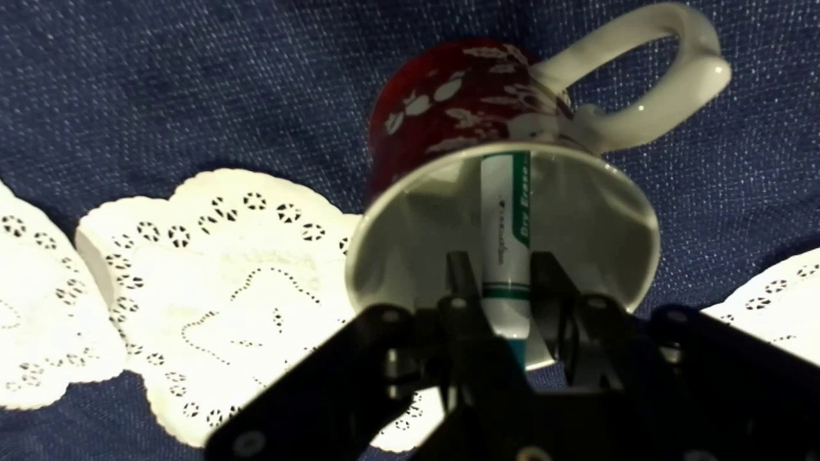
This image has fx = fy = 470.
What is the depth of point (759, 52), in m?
0.19
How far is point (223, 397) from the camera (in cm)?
32.8
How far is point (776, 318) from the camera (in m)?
0.28
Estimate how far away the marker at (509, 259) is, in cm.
15.7
